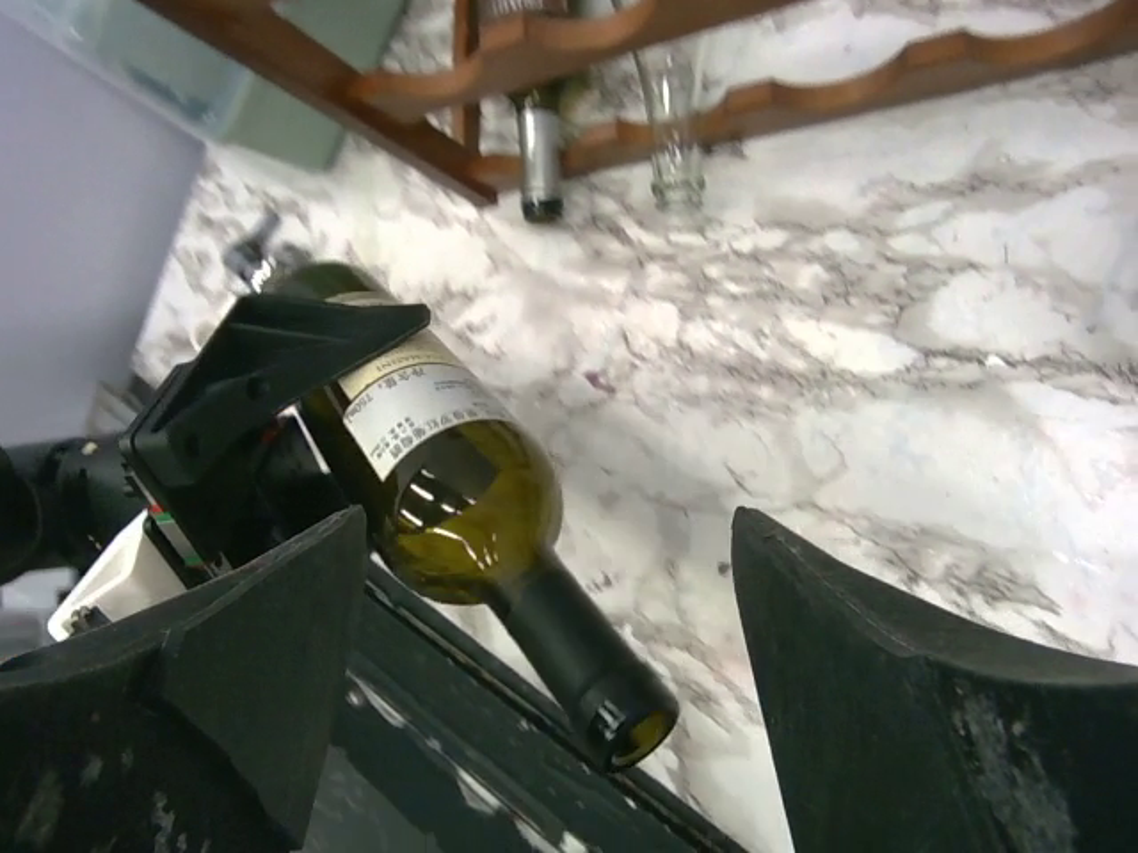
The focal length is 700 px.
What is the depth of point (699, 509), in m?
0.43
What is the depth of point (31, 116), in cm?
60.9
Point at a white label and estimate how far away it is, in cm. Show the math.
Location: (416, 400)
Endpoints: (355, 440), (479, 382)
Size in the image = sqrt((479 - 355)^2 + (440 - 382)^2) = 137 px
True size ≈ 5.4 cm
Depth = focal length * true size / size in the image = 700 * 5.4 / 137 = 27.6 cm
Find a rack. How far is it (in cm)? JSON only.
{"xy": [523, 52], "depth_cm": 34.6}
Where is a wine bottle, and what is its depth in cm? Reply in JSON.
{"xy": [456, 489], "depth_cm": 24.0}
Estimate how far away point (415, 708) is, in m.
0.53
